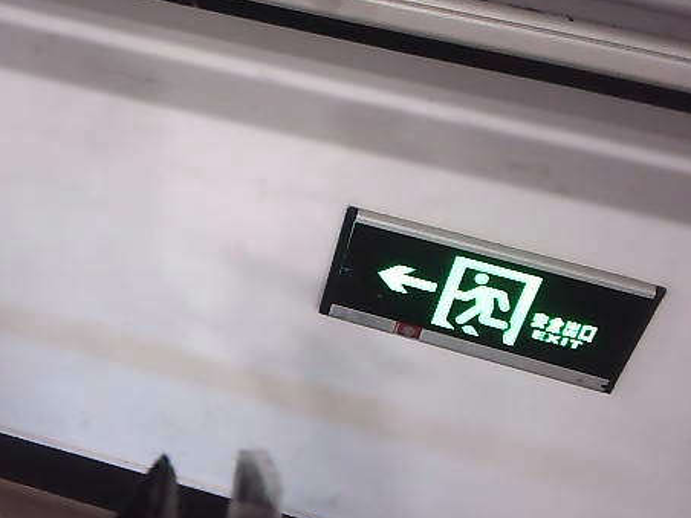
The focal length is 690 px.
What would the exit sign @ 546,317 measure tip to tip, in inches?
The span of the exit sign @ 546,317 along its longest direction is 15.2 in.
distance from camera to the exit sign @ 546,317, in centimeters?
The exit sign @ 546,317 has a depth from the camera of 87.4 cm.
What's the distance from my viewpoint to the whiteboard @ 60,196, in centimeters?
The depth of the whiteboard @ 60,196 is 91.7 cm.
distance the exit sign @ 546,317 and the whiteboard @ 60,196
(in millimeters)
As the crow flies, the exit sign @ 546,317 to the whiteboard @ 60,196 is 642 mm.
